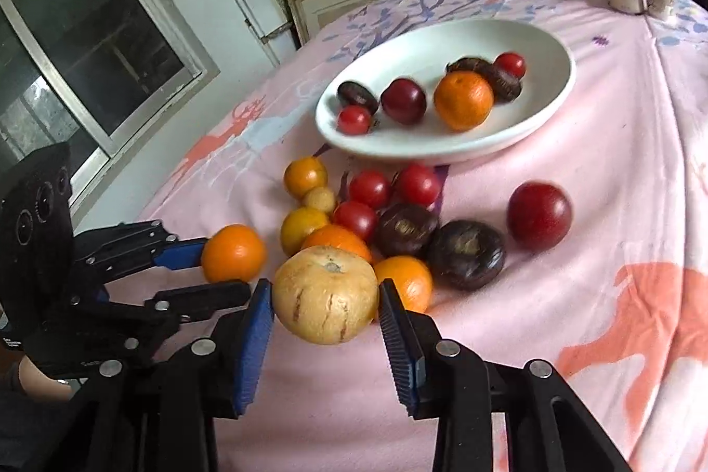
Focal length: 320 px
Towing the tomatoes and the pale yellow fruit at [325, 295] away from the lens together, is the tomatoes the trailing one? no
Sorting objects by depth in ascending order, with depth measured from the camera, which comes last, the tomatoes or the pale yellow fruit at [325, 295]? the tomatoes
